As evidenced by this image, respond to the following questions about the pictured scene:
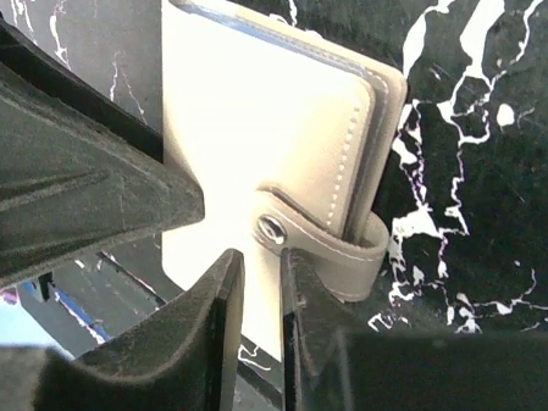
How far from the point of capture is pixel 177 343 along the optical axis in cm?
8.2

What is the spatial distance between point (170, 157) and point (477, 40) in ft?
0.335

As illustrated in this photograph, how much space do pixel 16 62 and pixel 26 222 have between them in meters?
0.052

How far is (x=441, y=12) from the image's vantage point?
11.7cm

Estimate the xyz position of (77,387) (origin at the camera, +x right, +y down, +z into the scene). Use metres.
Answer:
(-0.016, 0.015, 0.043)

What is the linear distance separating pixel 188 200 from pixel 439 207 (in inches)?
3.05

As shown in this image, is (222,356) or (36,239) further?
(36,239)

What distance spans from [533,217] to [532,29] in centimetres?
4.3

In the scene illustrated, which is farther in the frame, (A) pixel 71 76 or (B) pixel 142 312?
(B) pixel 142 312

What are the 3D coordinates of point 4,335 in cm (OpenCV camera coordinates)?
(-25.7, 12.5, 51.0)

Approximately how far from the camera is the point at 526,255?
127 mm

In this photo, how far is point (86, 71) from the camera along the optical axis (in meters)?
0.226

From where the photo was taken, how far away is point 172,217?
0.560 feet

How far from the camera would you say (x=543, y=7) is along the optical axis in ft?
0.339

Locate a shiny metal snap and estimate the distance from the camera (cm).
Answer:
[270, 227], 15.3 cm

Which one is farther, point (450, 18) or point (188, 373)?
point (450, 18)

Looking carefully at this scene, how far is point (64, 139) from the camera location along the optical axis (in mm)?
147

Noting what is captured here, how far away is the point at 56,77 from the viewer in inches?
6.71
